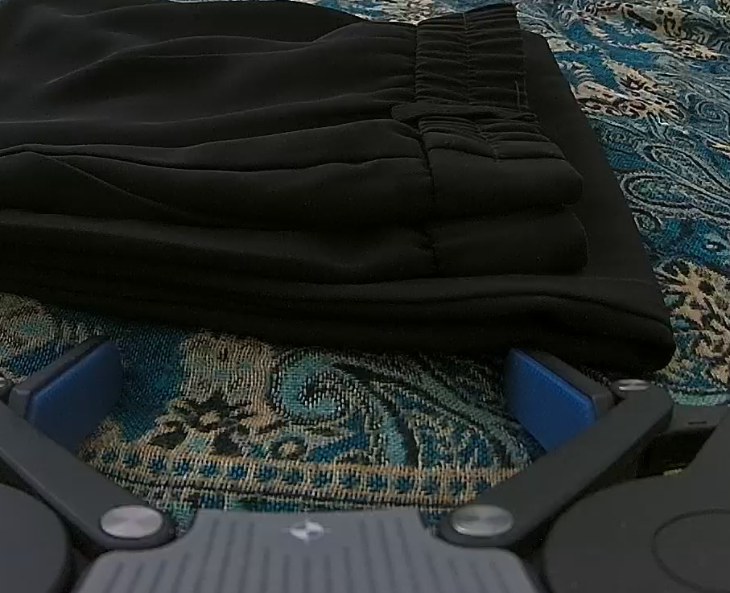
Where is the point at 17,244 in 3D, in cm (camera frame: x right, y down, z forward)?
(-9.5, -1.2, 14.6)

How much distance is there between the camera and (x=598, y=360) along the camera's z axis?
15.0cm

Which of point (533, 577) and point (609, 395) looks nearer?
point (533, 577)

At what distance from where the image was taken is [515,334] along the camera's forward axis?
14.9 cm

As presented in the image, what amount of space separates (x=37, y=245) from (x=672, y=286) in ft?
0.635

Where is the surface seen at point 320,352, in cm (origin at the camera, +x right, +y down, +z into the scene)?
(-1.1, 1.4, 15.3)

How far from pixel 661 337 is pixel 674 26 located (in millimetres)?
366

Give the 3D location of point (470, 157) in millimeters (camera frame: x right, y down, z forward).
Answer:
(31, -40, 170)

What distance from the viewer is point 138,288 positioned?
151mm

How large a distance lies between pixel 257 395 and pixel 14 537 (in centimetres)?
9.0

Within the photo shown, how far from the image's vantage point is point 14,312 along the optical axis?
6.03 inches

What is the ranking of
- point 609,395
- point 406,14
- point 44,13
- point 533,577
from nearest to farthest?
point 533,577 < point 609,395 < point 44,13 < point 406,14

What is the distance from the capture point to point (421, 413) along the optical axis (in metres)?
0.139

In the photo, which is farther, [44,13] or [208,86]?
[44,13]

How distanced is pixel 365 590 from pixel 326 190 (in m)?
0.121

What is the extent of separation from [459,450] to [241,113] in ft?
0.445

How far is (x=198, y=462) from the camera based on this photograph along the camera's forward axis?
12.3 centimetres

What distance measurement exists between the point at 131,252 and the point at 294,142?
5.8 centimetres

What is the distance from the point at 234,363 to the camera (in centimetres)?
14.8

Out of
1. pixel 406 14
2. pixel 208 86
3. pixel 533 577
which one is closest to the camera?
pixel 533 577

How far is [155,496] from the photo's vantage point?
0.376 ft

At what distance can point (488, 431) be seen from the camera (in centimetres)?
13.5
